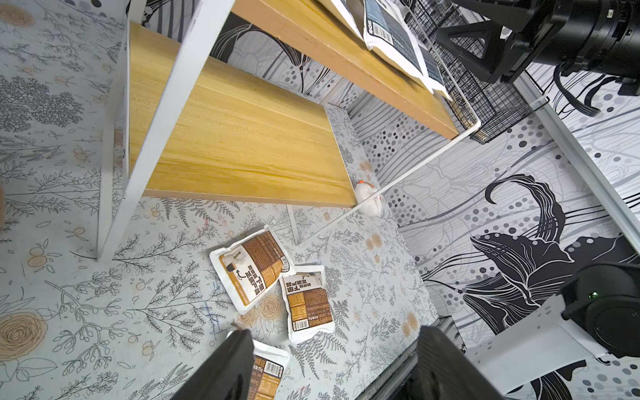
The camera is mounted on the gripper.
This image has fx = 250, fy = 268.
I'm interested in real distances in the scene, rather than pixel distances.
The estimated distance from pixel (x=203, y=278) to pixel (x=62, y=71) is 13.5 inches.
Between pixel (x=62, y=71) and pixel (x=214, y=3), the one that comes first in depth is pixel (x=214, y=3).
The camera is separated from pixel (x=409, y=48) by 9.1 inches.
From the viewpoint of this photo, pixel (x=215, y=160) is 10.7 inches away.
